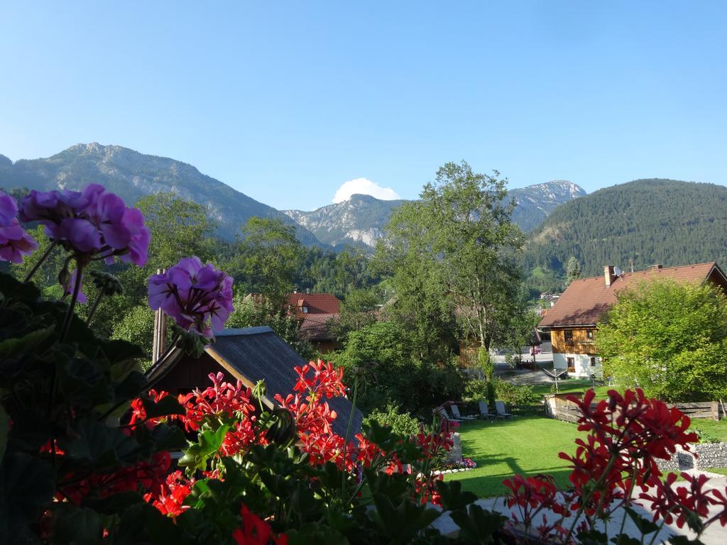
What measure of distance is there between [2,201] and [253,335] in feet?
18.0

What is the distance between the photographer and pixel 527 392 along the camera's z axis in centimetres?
2347

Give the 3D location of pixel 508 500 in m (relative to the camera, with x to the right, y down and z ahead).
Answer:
(0.34, 0.53, 1.15)

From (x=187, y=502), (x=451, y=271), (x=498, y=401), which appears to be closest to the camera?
(x=187, y=502)

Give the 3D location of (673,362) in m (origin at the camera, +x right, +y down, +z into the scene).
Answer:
(11.29, 3.27, 17.88)

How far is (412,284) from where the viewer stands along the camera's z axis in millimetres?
27531

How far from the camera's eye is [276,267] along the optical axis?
30703 mm

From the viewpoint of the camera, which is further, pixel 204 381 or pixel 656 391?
pixel 656 391

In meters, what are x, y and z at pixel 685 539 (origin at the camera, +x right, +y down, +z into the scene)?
(0.46, 0.38, 0.69)

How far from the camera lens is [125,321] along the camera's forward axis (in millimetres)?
21125

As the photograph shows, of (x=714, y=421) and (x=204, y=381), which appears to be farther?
(x=714, y=421)

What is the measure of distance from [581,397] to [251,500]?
724 millimetres

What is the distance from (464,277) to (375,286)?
8.67 m

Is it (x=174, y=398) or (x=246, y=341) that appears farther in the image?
(x=246, y=341)

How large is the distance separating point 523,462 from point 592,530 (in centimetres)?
1340

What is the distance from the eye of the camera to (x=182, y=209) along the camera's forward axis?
105ft

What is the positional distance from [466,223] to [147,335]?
16.8 metres

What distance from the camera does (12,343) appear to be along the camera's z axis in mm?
627

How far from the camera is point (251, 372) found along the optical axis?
4691 millimetres

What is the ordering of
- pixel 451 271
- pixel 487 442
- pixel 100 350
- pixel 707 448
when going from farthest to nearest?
1. pixel 451 271
2. pixel 487 442
3. pixel 707 448
4. pixel 100 350

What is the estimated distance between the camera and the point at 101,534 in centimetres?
64

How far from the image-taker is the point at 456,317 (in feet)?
92.3

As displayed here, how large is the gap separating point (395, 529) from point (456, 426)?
930mm
